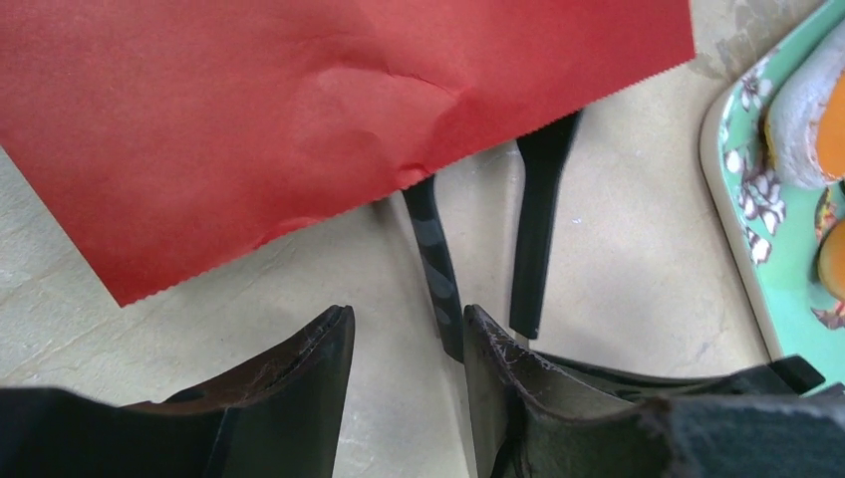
(1) Would you be wrong to say the red paper at (x=212, y=119) is in neither the centre nor the left of the picture? Format: JSON
Solution: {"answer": "yes"}
(2) If this image were displayed normally, would the part of the red paper at (x=212, y=119) show up on the left or right half? Format: JSON
Solution: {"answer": "left"}
(3) Which way should the camera pan to push the tray at (x=778, y=218) further from the centre of the view, right or left? Format: JSON
Solution: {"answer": "left"}
